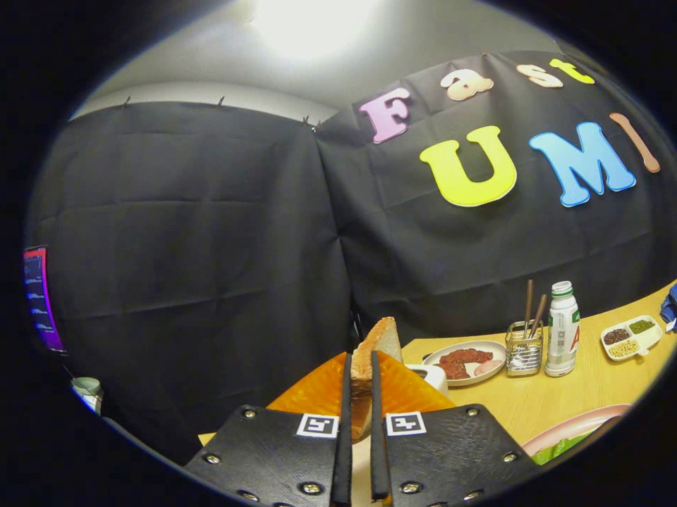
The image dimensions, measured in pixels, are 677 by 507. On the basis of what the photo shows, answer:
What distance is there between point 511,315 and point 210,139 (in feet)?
4.468

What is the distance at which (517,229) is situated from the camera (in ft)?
1.777

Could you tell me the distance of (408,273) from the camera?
0.800 metres

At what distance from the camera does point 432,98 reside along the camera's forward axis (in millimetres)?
706

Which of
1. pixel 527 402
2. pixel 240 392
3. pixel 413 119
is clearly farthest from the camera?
pixel 413 119

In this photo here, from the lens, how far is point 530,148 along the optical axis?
1.560 ft

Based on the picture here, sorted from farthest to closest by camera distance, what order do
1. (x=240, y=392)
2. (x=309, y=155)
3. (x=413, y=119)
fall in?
1. (x=309, y=155)
2. (x=413, y=119)
3. (x=240, y=392)

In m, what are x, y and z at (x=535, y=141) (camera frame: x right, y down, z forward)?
(0.628, -0.444, 0.455)

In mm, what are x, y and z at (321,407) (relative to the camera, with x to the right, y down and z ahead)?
(-9, 70, 72)

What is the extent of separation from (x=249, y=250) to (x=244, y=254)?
0.025 metres

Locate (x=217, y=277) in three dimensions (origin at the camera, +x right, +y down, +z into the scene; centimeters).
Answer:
(-38.9, 8.4, 66.4)

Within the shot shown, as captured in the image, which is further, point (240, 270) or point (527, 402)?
point (240, 270)

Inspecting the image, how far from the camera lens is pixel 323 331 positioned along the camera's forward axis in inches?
32.37

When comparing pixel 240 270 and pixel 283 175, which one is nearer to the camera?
pixel 240 270

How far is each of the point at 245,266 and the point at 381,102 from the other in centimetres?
103.7

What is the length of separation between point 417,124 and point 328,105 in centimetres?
189.7

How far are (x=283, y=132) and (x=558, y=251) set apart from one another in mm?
1298

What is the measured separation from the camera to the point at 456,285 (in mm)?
678

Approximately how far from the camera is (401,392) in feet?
0.262

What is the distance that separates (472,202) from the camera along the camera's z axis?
642mm

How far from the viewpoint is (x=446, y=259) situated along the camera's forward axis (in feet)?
2.311

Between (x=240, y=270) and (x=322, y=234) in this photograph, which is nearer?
(x=240, y=270)

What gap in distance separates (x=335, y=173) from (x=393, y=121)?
402mm
